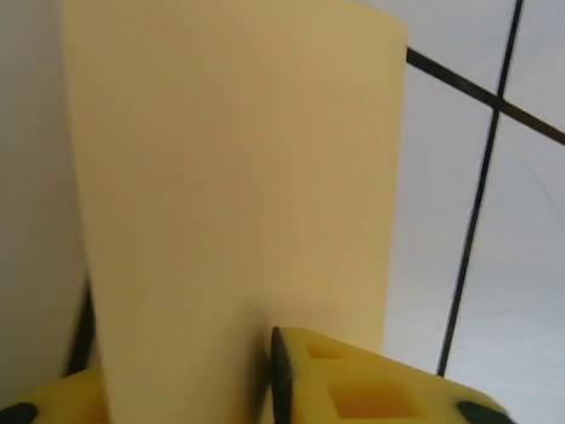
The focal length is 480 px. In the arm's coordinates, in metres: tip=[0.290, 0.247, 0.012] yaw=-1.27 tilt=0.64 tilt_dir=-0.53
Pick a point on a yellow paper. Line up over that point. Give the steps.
Yellow paper: pixel (234, 89)
Spot straight below the gripper: (242, 354)
Error right in the picture ≈ -0.001 m
Error up in the picture ≈ 0.051 m
Picture right, in the arm's axes = (cos(yaw), sin(yaw)) = (cos(-1.27), sin(-1.27)) = (0.296, -0.955)
Picture up, in the arm's axes = (-sin(yaw), cos(yaw)) = (0.955, 0.296)
Move = error right × picture right + error up × picture up = -0.001 × (0.296, -0.955) + 0.051 × (0.955, 0.296) = (0.048, 0.016) m
New position = tip + move = (0.290, 0.247) + (0.048, 0.016) = (0.338, 0.263) m
Length of the move = √(0.048² + 0.016²) = 0.051 m
Lined up before moving (within 0.02 m)? 0.051 ≥ 0.02, so no
